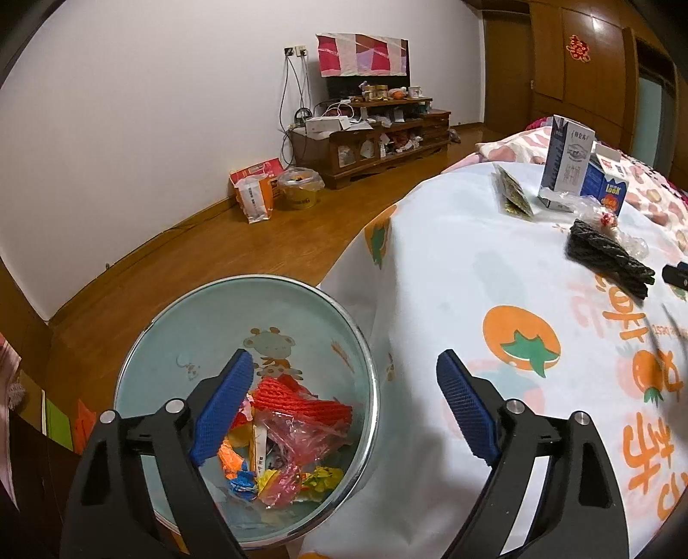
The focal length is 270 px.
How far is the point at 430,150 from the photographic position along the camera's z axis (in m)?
2.15

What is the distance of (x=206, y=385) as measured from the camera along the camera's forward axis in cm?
7.9

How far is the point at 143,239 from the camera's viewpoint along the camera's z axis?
4.717 feet

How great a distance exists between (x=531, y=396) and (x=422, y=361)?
0.07m

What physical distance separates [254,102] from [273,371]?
184.0 centimetres

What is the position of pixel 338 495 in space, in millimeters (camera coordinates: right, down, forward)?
(-3, 108, 103)

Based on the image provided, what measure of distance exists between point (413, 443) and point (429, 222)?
199mm

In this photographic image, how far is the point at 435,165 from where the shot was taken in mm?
1969

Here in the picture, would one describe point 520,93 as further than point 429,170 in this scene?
Yes

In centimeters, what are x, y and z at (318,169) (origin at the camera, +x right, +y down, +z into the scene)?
(-17.3, -78.6, 171.7)

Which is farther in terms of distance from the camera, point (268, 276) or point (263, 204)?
point (263, 204)

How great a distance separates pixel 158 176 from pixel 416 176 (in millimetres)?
1819

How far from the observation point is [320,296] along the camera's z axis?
0.21 meters

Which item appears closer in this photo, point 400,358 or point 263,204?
point 400,358

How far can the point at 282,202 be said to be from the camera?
64.88 inches

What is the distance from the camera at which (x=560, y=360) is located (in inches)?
5.04

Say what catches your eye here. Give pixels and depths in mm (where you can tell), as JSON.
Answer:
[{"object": "red net", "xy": [301, 404]}, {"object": "pale green bin", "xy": [207, 327], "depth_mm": 250}, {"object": "low cabinet", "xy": [374, 138], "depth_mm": 1709}]

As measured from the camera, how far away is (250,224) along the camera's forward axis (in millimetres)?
1523
